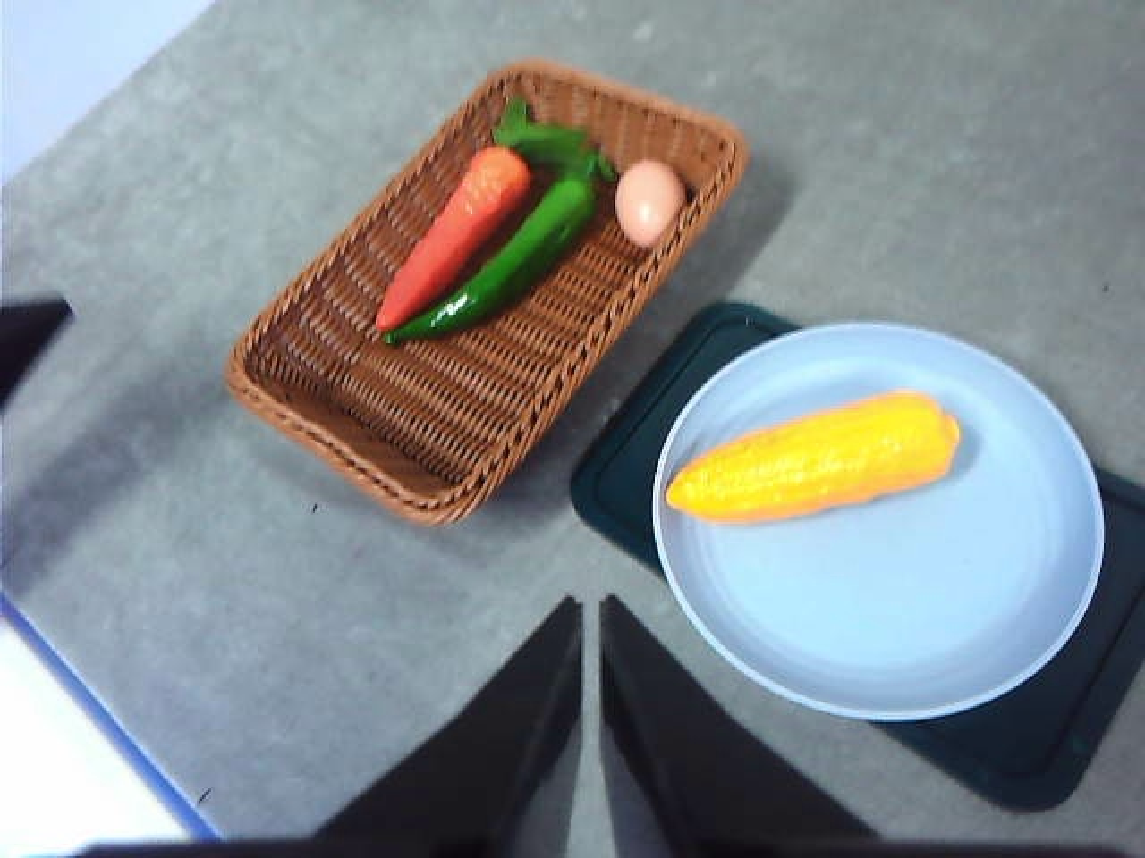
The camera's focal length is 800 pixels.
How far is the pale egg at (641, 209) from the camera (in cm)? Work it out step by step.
Physical size ≈ 5.0 cm
Edges: (627, 236), (665, 165)
Size in pixels = √((665 − 627)² + (236 − 165)²) = 81 px
Distance = focal length × physical size / size in pixels = 800 × 5.0 / 81 = 49.4 cm
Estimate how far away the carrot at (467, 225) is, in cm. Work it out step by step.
Physical size ≈ 13.1 cm
Edges: (403, 323), (515, 153)
Size in pixels = √((515 − 403)² + (323 − 153)²) = 204 px
Distance = focal length × physical size / size in pixels = 800 × 13.1 / 204 = 51.4 cm
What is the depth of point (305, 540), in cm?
46.9
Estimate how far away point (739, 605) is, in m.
0.391
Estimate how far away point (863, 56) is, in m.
0.565
